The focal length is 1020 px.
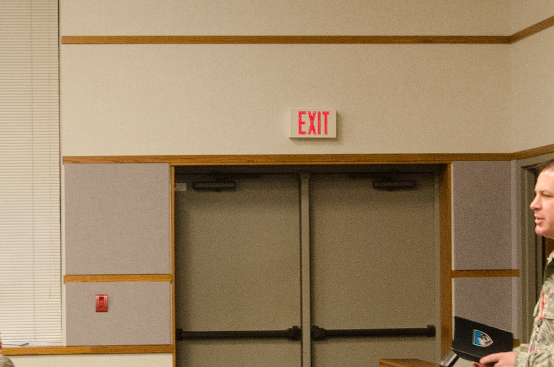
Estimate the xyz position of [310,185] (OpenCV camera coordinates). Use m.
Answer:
(0.24, 0.02, 7.38)

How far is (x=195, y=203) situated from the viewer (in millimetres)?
7243

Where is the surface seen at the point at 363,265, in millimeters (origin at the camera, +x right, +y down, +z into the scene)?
(629, 599, 7431)

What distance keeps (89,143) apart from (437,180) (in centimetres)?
253

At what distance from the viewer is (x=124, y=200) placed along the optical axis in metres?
6.99

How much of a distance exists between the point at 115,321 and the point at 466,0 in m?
3.39

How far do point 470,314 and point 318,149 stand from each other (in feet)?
5.18

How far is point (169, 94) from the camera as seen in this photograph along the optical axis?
7088mm

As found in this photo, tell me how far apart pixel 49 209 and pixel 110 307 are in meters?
0.83

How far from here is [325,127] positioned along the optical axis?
283 inches

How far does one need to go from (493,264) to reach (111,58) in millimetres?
3064

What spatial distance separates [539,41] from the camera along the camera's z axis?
7.03m

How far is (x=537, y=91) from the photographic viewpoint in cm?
705

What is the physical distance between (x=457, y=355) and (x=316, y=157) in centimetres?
342

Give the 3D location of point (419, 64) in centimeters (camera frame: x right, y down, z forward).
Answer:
(100, -84, 739)

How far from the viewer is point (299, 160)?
7201 mm

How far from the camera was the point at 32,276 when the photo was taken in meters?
7.04

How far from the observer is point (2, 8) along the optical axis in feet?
23.4
